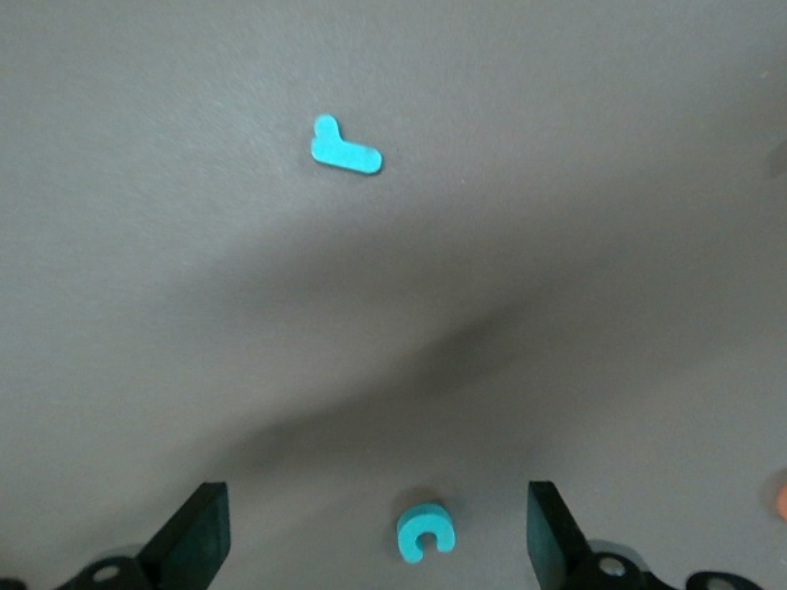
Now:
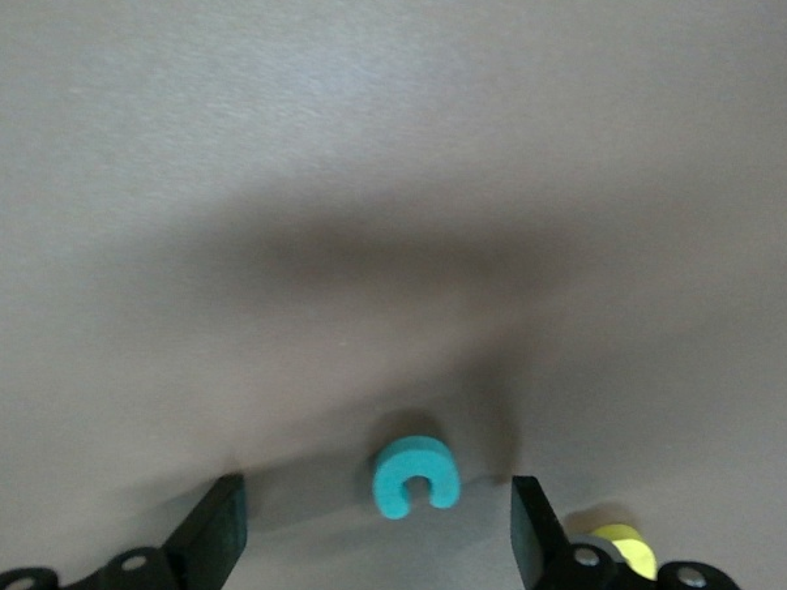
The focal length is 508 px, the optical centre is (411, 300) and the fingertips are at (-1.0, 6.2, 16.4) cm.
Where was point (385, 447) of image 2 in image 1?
[403, 513]
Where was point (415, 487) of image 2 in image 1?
[426, 540]
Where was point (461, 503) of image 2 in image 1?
[459, 546]
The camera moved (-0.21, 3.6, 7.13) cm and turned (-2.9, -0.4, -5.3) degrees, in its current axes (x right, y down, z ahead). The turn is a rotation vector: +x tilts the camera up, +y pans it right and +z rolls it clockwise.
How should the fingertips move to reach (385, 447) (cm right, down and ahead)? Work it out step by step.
Same point in image 1: (403, 513)
Lens distortion: small
With the camera's turn undone = (403, 513) rotated by (2.9, 0.4, 5.3) degrees = (389, 482)
Parallax in y = 482 - 447 = 35 px
Pixels from centre = 482 - 300 = 182 px
Depth = (focal length * move down - pixels from centre * move ahead) / parallax = (508 * 3.6 - 182 * 7.13) / 35 = (1828.8 - 1297.66) / 35 = 531.14 / 35 = 15.2 cm
Right of the camera = (x - centre x) * depth / focal length = (385 - 411) * 15.2 / 508 = -0.8 cm
Down from the camera = (y - centre y) * depth / focal length = (447 - 300) * 15.2 / 508 = 4.4 cm
From the fingertips = (right, down, depth) - fingertips = (-0.8, 4.4, 15.2) - (-1.0, 6.2, 16.4) = (0.2, -1.8, -1.2) cm
Between the fingers? no
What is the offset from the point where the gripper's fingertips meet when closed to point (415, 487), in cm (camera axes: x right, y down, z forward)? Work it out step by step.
Same point in image 1: (426, 540)
Lens distortion: small
With the camera's turn undone = (426, 540) rotated by (2.9, 0.4, 5.3) degrees = (409, 510)
Parallax in y = 510 - 487 = 23 px
Pixels from centre = 510 - 300 = 210 px
Depth = (focal length * move down - pixels from centre * move ahead) / parallax = (508 * 3.6 - 210 * 7.13) / 23 = (1828.8 - 1497.3) / 23 = 331.5 / 23 = 14.4 cm
Right of the camera = (x - centre x) * depth / focal length = (415 - 411) * 14.4 / 508 = 0.1 cm
Down from the camera = (y - centre y) * depth / focal length = (487 - 300) * 14.4 / 508 = 5.3 cm
From the fingertips = (right, down, depth) - fingertips = (0.1, 5.3, 14.4) - (-1.0, 6.2, 16.4) = (1.1, -0.9, -2.0) cm
Between the fingers? maybe
